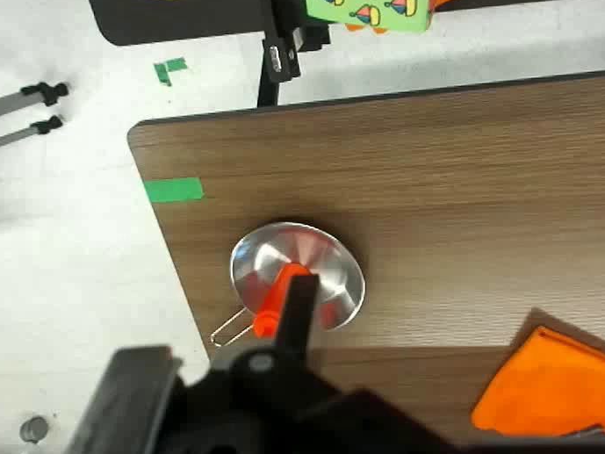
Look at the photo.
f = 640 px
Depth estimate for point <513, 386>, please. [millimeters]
Roughly 662 mm from the viewpoint.
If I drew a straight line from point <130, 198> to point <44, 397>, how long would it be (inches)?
Close to 33.7 in.
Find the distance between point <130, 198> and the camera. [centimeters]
157.3 cm, roughly.
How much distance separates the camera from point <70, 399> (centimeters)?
It's about 205.2 cm away.
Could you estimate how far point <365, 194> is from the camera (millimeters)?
About 610 mm from the camera.
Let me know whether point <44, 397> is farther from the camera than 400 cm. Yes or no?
No.
